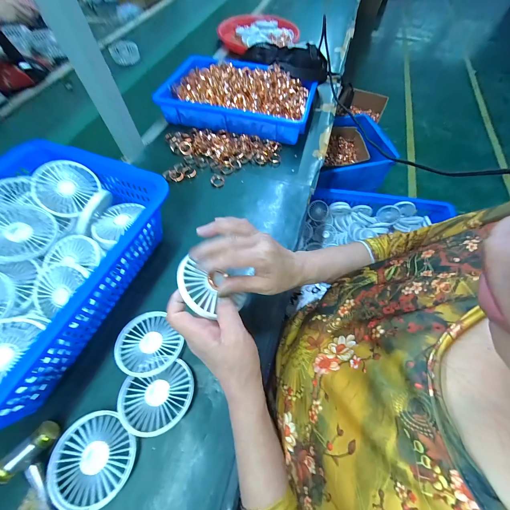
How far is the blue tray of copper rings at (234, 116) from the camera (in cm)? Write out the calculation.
Edge pixels: (157, 88), (308, 118)
Real span ≈ 39.5 cm
Span in the image = √((308 - 157)² + (118 - 88)²) = 154 px
Focal length ≈ 230 px
Distance = focal length × real span / span in the image = 230 × 39.5 / 154 = 59.0 cm
